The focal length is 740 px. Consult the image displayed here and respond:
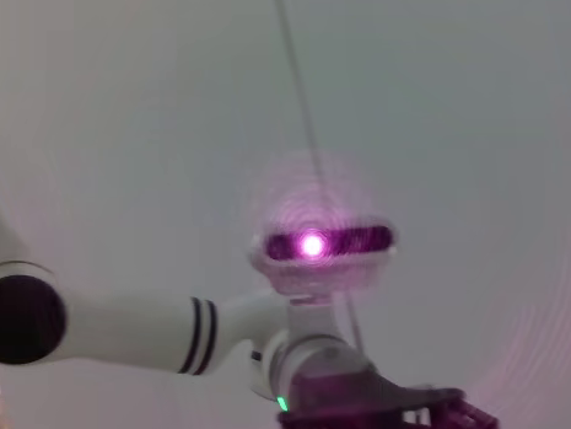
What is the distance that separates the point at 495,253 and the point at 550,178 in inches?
4.64

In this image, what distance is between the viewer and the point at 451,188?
89.7 cm

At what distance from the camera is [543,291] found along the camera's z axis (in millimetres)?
910

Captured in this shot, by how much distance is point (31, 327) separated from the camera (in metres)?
0.498

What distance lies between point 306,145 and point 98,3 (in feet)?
0.918

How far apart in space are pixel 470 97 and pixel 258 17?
0.274 metres

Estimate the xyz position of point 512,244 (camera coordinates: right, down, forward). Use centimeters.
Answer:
(27.9, 3.6, 90.6)

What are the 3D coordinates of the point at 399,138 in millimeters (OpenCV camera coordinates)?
(137, -92, 888)

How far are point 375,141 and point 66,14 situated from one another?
0.376 m

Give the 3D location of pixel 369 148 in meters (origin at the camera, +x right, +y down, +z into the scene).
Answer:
(0.100, -0.079, 0.883)

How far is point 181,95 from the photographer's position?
853 millimetres

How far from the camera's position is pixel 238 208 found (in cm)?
86.0

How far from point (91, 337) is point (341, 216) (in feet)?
1.353

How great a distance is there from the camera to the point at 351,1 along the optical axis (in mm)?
882

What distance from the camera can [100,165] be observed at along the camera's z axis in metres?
0.840

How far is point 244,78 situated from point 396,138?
0.634ft

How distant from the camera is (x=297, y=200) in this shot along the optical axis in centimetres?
87.0

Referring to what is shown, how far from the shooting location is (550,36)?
0.917 m
